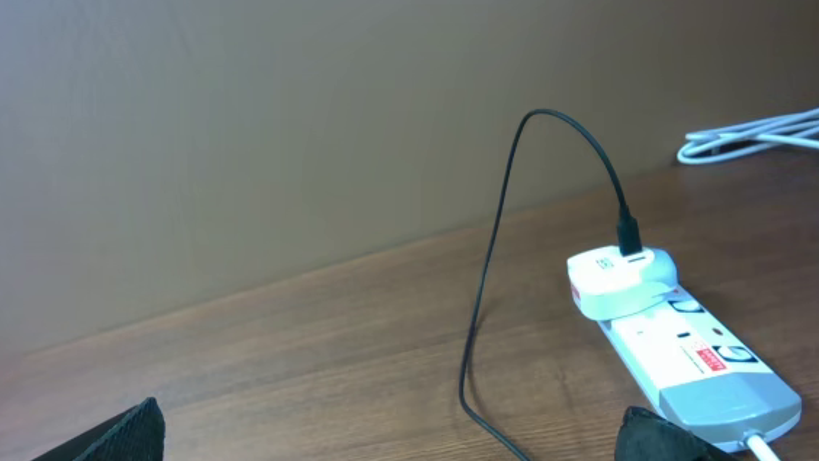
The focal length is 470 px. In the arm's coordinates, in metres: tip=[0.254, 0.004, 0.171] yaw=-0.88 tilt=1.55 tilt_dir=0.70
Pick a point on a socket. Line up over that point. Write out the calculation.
Socket: at (686, 357)
Going straight down, the gripper lands: below the image
Error right in the image ≈ 0.140 m
Error up in the image ≈ 0.166 m
Image right, in the arm's axes = (cos(yaw), sin(yaw)) = (cos(-0.88), sin(-0.88)) = (0.637, -0.771)
Image up, in the arm's axes = (-sin(yaw), cos(yaw)) = (0.771, 0.637)
Move = error right × image right + error up × image up = 0.140 × (0.637, -0.771) + 0.166 × (0.771, 0.637) = (0.217, -0.002) m
New position = tip + move = (0.254, 0.004) + (0.217, -0.002) = (0.471, 0.002) m
Length of the move = √(0.217² + (-0.002)²) = 0.217 m
Already lined up (within 0.02 m)? 0.217 ≥ 0.02, so no
